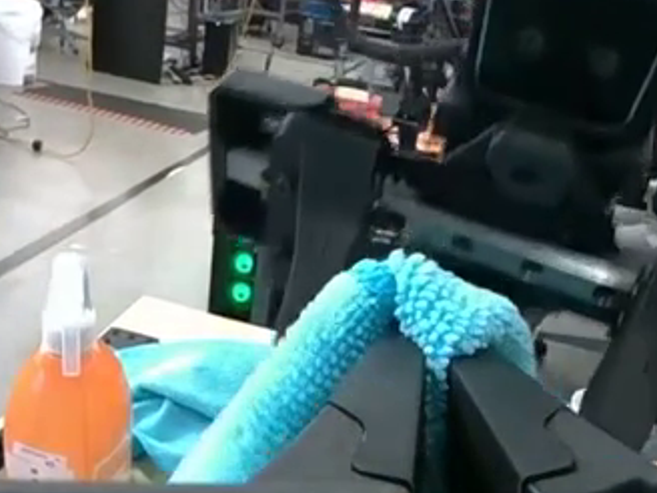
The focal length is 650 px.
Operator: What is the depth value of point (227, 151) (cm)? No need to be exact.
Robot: 20 centimetres
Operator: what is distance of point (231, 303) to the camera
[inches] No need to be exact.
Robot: 92 inches
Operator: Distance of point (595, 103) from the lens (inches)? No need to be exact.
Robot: 7 inches
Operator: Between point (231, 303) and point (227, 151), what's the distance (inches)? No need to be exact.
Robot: 85 inches
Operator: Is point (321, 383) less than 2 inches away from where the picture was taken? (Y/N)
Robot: N
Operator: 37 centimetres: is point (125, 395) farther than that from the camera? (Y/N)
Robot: Y
